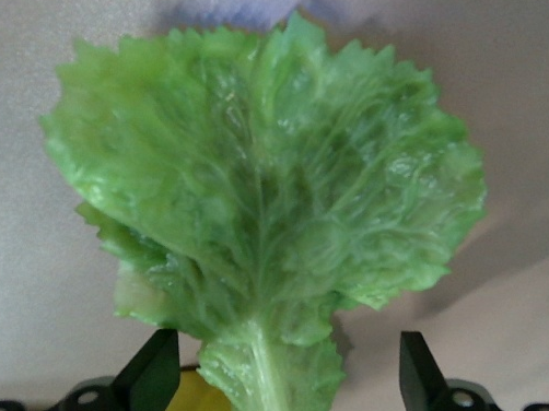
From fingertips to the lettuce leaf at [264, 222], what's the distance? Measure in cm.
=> About 7.1 centimetres straight-line.
